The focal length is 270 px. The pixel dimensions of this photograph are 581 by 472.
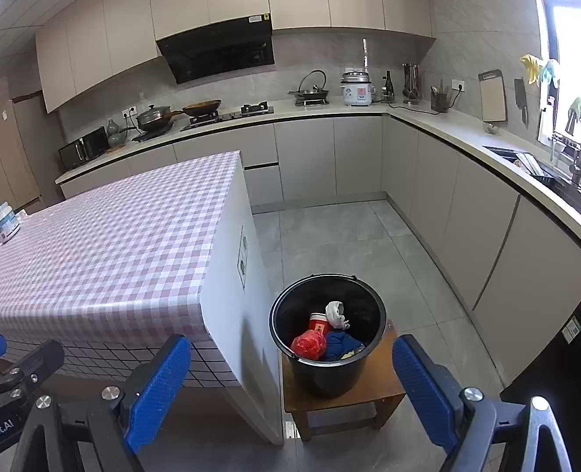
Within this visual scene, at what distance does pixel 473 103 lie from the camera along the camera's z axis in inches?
57.13

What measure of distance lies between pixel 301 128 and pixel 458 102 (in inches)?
50.44

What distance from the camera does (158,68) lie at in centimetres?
191.0

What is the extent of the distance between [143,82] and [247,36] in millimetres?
1066

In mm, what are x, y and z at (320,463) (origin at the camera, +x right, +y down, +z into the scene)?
(117, 847, 734)

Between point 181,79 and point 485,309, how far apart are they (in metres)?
2.754

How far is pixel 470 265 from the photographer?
112.8cm

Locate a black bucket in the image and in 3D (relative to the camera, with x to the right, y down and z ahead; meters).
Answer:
(327, 376), at (0.077, 0.284, 0.490)

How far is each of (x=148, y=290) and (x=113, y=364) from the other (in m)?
0.241

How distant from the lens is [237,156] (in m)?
0.824

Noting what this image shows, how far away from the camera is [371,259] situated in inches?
65.75

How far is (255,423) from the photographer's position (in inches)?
24.84

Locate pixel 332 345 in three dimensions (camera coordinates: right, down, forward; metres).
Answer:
(0.096, 0.249, 0.575)

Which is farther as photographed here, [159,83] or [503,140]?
[159,83]

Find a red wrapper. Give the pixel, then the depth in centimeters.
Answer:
[308, 344], 54.1 centimeters

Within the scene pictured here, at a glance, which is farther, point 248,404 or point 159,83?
point 159,83

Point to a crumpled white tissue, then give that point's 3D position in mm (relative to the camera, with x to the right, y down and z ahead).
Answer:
(336,313), at (108, 179, 601)

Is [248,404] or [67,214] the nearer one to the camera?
[248,404]

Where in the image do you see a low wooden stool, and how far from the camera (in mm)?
(380, 383), 602 mm

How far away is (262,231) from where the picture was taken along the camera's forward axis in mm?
2057

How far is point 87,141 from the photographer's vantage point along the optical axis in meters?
1.850
